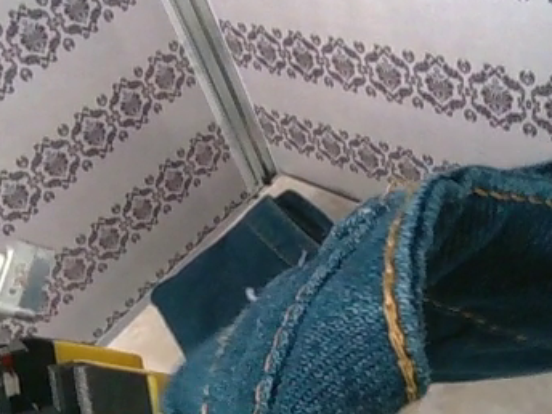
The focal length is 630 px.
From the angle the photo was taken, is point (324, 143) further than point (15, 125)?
Yes

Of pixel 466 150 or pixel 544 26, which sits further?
pixel 466 150

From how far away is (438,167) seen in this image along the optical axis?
693mm

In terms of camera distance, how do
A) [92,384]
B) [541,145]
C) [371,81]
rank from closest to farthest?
[92,384], [541,145], [371,81]

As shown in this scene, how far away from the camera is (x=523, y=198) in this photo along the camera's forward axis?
0.306 ft

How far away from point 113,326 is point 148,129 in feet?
0.855

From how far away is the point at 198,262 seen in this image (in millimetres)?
745

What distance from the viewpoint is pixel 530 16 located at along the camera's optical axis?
0.493 metres

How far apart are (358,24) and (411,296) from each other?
58.8cm

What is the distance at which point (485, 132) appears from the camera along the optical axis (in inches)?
23.95

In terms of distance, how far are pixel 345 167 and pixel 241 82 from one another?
0.183 meters

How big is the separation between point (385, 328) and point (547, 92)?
0.512m

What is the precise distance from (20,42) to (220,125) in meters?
0.306

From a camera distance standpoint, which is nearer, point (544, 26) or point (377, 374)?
point (377, 374)

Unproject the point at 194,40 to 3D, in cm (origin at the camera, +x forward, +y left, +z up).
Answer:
(80.5, 10.3, 21.0)

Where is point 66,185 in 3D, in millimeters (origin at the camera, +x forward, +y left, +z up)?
(757, 253, 26)

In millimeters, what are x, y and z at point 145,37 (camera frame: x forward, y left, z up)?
(769, 159, 205)

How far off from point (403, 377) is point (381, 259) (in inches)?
0.57

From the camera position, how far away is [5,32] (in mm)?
652

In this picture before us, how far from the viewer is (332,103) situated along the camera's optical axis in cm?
74.6

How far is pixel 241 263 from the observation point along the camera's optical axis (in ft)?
2.370

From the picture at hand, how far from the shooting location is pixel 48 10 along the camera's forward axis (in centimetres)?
67.7

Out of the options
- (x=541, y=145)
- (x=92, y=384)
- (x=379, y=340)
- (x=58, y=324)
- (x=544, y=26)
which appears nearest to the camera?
(x=379, y=340)
